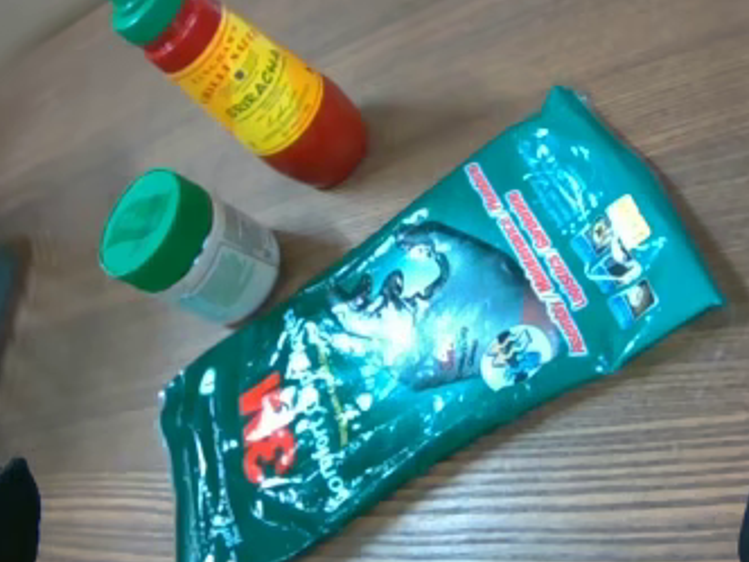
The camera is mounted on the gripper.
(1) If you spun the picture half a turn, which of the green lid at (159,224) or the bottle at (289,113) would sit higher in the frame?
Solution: The green lid.
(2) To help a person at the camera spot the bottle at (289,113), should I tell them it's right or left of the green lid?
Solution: Right.
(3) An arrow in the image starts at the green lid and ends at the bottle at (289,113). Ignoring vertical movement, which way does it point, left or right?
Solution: Right.
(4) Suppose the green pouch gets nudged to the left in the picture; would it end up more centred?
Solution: Yes.
